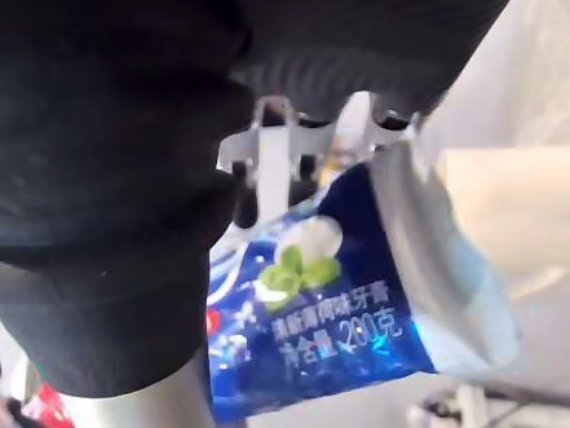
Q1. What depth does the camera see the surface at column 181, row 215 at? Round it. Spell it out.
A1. eight centimetres

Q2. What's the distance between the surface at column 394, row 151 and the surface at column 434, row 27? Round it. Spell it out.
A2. seven centimetres

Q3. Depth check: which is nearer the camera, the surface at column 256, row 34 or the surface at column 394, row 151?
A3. the surface at column 256, row 34

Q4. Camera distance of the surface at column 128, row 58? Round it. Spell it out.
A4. six centimetres

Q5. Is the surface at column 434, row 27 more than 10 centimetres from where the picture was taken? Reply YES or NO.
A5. NO

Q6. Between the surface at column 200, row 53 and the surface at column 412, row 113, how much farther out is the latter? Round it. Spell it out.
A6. five centimetres

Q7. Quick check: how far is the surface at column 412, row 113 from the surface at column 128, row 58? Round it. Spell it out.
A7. eight centimetres

